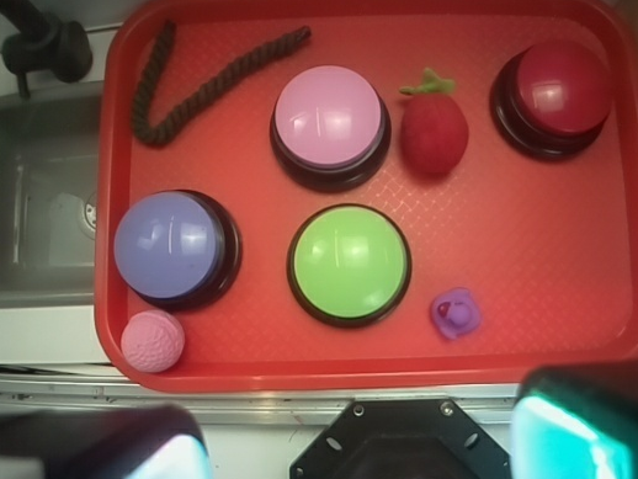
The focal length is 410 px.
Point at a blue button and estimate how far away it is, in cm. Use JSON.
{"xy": [175, 244], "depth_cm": 25.3}
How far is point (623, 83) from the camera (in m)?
0.299
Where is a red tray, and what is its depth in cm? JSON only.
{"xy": [631, 170], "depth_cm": 29.9}
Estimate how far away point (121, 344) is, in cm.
27.3
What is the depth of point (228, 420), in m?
0.283
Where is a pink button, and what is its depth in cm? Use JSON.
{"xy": [330, 122], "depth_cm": 26.8}
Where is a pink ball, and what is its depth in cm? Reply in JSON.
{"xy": [153, 340], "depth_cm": 25.1}
